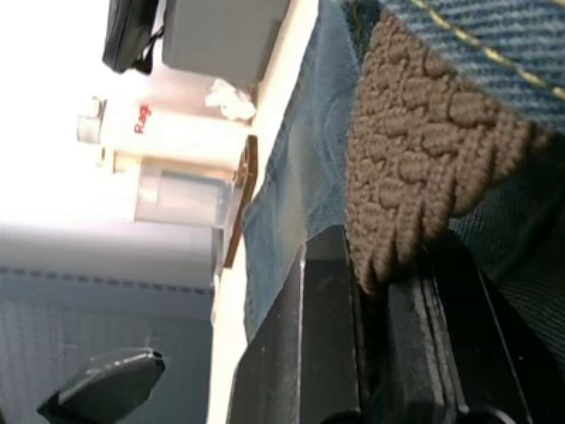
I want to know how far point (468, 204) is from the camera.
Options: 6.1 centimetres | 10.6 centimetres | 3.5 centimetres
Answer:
6.1 centimetres
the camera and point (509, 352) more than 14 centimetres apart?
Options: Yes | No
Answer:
No
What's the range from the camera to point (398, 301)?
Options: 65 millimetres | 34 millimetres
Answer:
65 millimetres
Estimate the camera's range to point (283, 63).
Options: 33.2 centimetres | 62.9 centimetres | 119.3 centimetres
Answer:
62.9 centimetres
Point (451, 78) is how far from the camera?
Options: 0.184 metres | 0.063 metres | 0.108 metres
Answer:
0.063 metres
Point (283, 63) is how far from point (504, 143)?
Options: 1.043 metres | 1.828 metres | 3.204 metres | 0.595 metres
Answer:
0.595 metres
